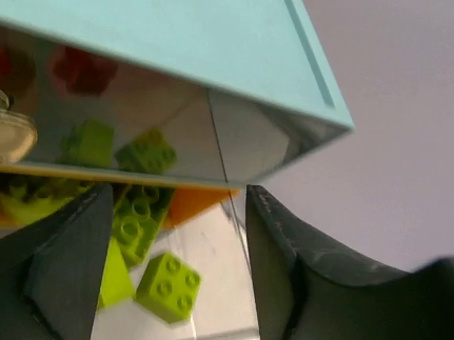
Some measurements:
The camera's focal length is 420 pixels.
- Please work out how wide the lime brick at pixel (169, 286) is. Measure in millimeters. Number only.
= 36
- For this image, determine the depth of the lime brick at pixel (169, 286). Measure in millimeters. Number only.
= 244
